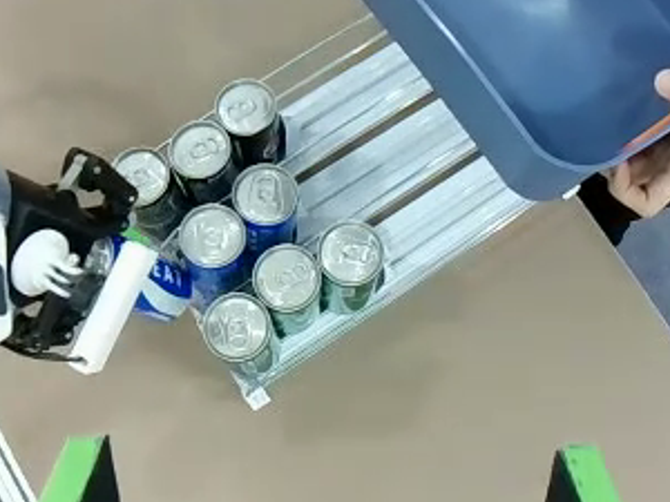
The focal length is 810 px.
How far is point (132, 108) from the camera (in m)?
0.80
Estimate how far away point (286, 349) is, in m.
0.72
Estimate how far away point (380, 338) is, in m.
0.73
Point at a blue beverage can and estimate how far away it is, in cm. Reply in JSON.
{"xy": [266, 190], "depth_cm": 62.5}
